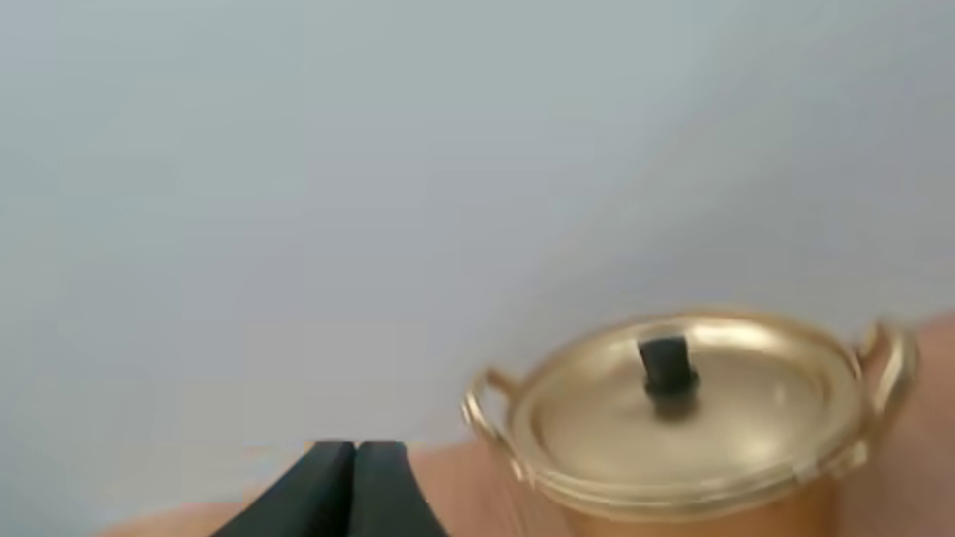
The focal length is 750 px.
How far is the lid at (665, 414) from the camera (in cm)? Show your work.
Physical size ≈ 16.0 cm
Edge pixels: (511, 434), (861, 390)
Apparent size = √((861 - 511)² + (434 - 390)²) = 353 px
Distance from the camera = focal length × physical size / apparent size = 750 × 16.0 / 353 = 34.0 cm
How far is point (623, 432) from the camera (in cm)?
34.9
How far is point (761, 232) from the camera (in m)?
0.480
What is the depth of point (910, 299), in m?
0.493
